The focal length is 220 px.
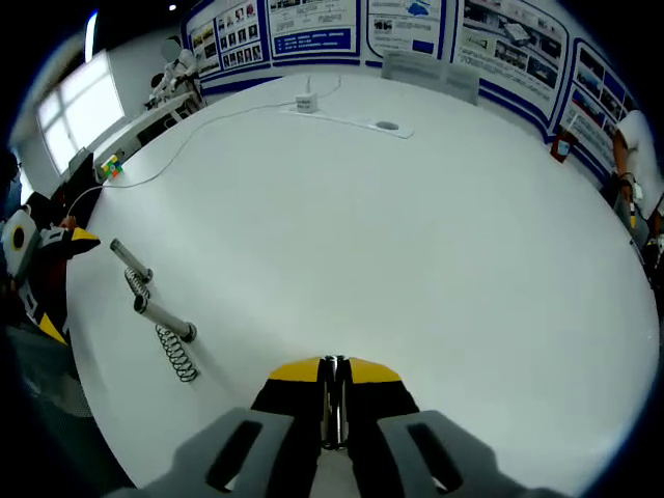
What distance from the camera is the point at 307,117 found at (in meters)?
0.352

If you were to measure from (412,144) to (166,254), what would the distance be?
1.148ft

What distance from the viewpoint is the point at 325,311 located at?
0.481 ft

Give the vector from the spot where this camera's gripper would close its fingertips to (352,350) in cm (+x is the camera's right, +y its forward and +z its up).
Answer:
(0.6, 0.5, 0.2)

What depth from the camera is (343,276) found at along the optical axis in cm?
16.2

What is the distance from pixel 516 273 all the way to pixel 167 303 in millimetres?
322

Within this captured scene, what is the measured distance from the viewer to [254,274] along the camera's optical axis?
6.46 inches

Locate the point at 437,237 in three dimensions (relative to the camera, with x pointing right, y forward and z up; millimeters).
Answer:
(91, 182, 17)

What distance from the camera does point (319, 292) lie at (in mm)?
155

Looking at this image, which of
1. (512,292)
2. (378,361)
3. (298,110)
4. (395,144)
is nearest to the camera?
(378,361)

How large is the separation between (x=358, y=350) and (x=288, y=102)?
0.548 m

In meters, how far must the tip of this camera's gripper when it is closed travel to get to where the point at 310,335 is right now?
0.026

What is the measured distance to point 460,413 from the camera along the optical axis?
0.100 m

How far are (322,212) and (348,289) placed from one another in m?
0.082

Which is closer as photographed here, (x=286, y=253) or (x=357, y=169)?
(x=286, y=253)

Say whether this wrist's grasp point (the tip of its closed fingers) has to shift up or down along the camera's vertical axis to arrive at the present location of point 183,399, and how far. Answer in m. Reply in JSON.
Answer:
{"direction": "down", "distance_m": 0.043}

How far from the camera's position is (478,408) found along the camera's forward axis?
0.099 meters

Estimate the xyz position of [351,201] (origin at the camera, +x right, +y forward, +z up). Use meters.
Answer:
(0.015, 0.208, 0.053)

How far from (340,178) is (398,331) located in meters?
0.168

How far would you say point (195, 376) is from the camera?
0.378 ft

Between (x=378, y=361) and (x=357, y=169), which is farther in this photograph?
(x=357, y=169)

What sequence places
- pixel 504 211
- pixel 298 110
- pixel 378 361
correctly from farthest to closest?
pixel 298 110
pixel 504 211
pixel 378 361

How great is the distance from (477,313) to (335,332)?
110mm

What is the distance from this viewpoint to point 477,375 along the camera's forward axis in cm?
11.3

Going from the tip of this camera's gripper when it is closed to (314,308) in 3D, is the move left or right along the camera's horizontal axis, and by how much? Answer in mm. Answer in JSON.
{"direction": "left", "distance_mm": 19}

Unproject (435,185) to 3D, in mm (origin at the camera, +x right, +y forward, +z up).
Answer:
(115, 226, 82)

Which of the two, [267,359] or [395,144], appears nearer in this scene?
[267,359]
